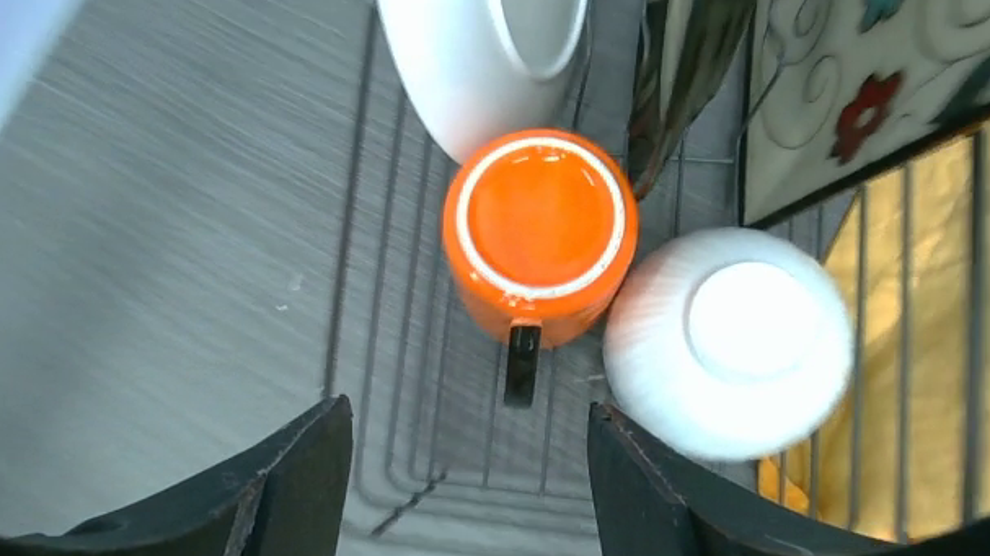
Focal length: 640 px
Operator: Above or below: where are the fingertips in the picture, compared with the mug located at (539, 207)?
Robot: In the picture, the fingertips are below the mug located at (539, 207).
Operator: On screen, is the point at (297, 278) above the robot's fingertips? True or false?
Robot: True.
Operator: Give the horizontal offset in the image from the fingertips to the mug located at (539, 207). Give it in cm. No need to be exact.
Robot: That's 3 centimeters right.
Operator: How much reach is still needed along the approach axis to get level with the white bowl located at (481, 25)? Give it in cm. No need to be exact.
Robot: Around 18 centimeters to go.
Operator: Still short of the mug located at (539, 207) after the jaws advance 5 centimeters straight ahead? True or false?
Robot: true
